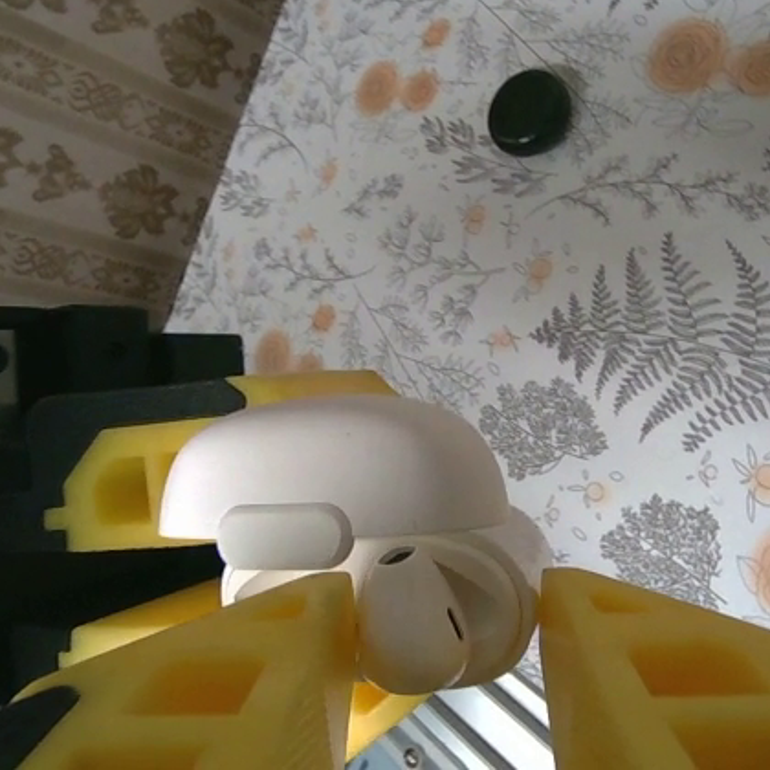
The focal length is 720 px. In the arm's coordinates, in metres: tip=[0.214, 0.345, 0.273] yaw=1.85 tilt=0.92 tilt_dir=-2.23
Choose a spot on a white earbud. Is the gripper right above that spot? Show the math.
White earbud: at (411, 615)
Spot straight below the gripper: (447, 602)
Gap right in the image ≈ 0.004 m
Gap up in the image ≈ 0.001 m
Image right, in the arm's axes = (cos(yaw), sin(yaw)) = (cos(1.85), sin(1.85)) = (-0.276, 0.961)
Image up, in the arm's axes = (-sin(yaw), cos(yaw)) = (-0.961, -0.276)
Move = gap right × image right + gap up × image up = 0.004 × (-0.276, 0.961) + 0.001 × (-0.961, -0.276) = (-0.002, 0.004) m
Target = tip + move = (0.214, 0.345) + (-0.002, 0.004) = (0.212, 0.349) m
Distance to move = √((-0.002)² + 0.004²) = 0.004 m
Lined up (within 0.02 m)? 0.004 < 0.02, so yes
